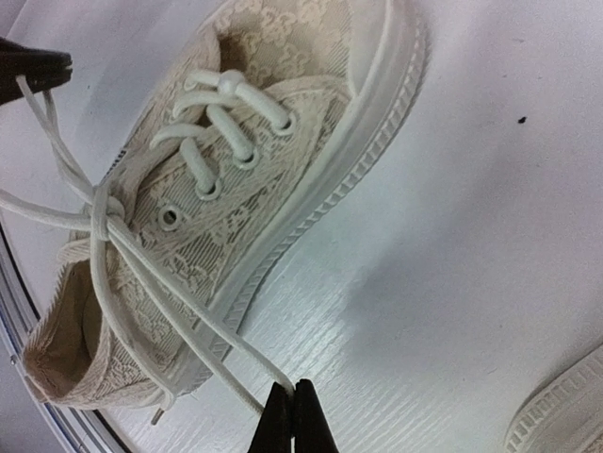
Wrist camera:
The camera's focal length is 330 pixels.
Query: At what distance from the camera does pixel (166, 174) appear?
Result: Around 106 mm.
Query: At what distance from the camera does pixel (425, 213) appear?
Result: Around 131 mm.
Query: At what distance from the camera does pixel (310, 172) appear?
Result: Around 101 mm.
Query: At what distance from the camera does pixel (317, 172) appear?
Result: Around 100 mm.
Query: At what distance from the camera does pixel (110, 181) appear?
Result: Around 100 mm.
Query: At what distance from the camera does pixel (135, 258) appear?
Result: Around 93 mm.
